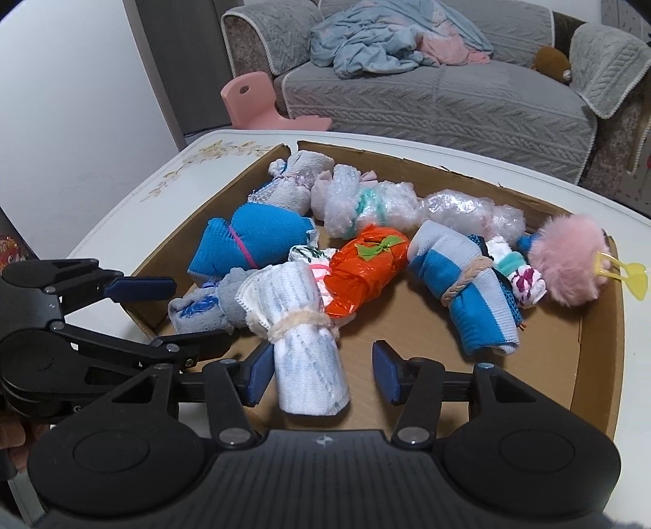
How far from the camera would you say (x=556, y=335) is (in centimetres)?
16.5

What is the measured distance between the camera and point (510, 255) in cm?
18.2

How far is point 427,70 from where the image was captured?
857mm

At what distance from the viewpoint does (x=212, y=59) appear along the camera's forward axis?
4.950ft

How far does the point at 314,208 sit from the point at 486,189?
0.148 metres

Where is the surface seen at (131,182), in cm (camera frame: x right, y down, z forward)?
(-87.0, -42.8, 113.0)

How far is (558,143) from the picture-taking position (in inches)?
27.02

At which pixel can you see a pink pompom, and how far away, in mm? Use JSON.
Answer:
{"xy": [567, 260], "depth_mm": 151}

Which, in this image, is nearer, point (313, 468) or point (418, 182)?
point (313, 468)

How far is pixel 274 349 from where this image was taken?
6.12 inches

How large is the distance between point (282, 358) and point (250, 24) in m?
1.258

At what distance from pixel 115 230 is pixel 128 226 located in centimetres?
2.8

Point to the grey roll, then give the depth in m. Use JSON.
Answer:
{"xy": [203, 311], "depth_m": 0.188}

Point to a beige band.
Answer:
[298,323]

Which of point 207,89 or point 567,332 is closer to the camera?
point 567,332

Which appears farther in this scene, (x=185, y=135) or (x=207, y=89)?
(x=185, y=135)

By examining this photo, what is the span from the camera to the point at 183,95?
172.2 centimetres

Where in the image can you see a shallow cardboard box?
(596, 361)

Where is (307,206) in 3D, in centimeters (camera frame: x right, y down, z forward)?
(-1.4, -6.2, 26.2)

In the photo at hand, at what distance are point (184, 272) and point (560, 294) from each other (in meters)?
0.293

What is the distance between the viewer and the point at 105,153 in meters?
0.958
